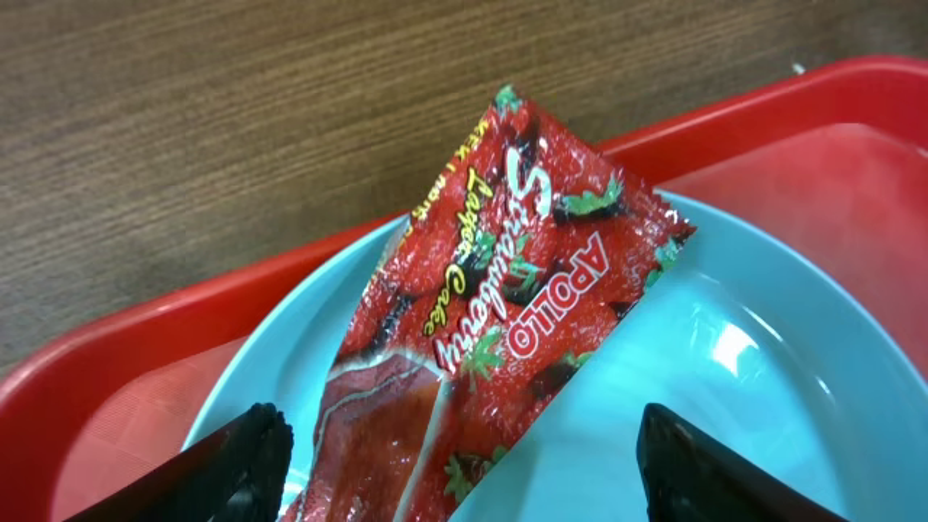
1. What distance along the pointing axis separates the jaws from the light blue bowl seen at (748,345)?
Approximately 0.032 metres.
2. On which side, left or right, of the fingers is the light blue bowl?
It's right for the light blue bowl.
